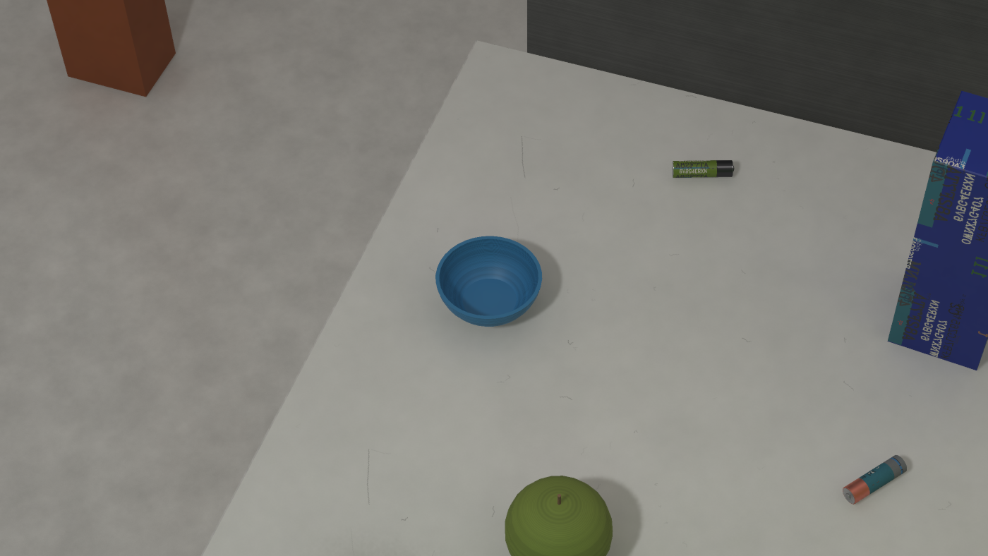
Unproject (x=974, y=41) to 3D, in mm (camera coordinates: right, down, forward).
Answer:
(439, -215, 1652)

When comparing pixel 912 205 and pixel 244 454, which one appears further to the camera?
pixel 244 454

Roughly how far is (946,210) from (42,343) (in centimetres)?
145.8

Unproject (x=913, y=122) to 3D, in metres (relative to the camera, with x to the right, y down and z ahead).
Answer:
(0.406, -0.151, 1.752)

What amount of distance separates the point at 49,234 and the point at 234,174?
271 mm

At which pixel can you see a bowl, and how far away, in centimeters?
(488, 280), 145.3 centimeters

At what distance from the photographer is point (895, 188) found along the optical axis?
59.60 inches

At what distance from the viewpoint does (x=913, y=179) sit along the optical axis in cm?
151.9

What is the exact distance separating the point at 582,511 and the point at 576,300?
0.810 feet

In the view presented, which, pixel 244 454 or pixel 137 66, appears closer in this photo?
pixel 244 454

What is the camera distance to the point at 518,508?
4.114 feet

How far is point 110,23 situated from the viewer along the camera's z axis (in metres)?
2.586

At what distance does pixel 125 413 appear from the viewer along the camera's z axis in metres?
2.331

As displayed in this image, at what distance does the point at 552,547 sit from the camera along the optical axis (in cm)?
123.5

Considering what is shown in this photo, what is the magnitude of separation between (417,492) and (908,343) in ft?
1.309

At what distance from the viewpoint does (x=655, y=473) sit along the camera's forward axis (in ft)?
4.398

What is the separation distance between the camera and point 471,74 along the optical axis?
160.7 cm
